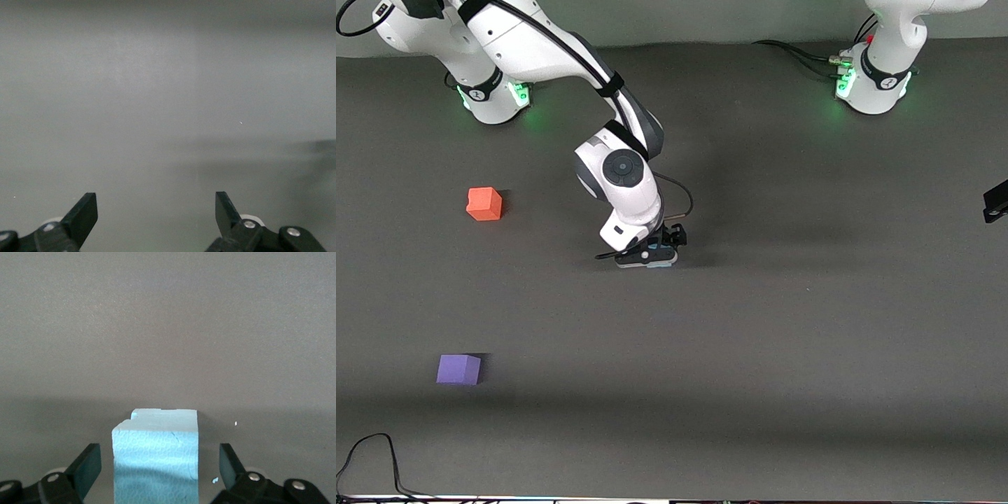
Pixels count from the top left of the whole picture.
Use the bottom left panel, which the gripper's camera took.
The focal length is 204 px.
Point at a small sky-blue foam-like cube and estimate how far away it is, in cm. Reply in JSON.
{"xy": [155, 454], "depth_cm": 13.1}
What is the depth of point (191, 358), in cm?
19.0
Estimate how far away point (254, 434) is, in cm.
19.3
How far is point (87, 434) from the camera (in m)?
0.20
